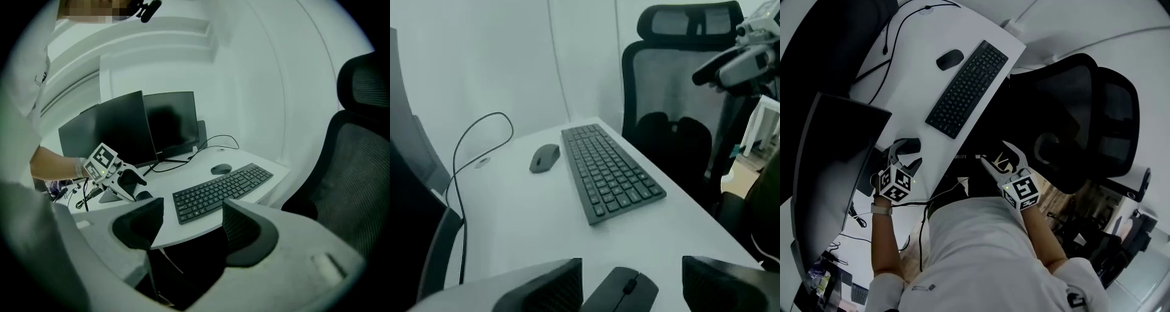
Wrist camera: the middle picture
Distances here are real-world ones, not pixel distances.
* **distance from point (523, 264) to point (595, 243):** 10.8 cm
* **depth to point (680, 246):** 14.1 cm
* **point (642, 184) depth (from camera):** 24.0 cm
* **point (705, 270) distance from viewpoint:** 4.1 cm
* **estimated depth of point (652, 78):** 53.2 cm
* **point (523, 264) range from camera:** 18.3 cm
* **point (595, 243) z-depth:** 18.4 cm
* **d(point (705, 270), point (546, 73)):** 81.6 cm
